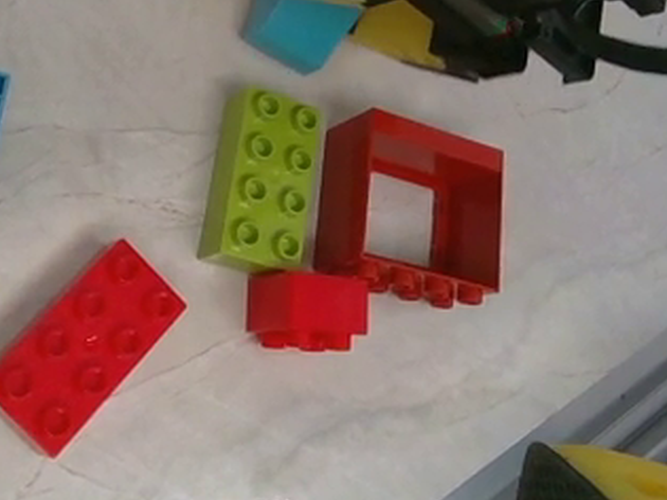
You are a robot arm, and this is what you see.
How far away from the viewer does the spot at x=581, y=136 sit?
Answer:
~41.8 centimetres
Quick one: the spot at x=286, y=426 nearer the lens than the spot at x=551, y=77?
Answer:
yes
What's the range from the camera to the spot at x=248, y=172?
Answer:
~29.1 centimetres
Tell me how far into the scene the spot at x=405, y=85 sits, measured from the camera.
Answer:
~36.1 centimetres
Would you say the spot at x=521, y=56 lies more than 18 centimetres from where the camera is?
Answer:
yes
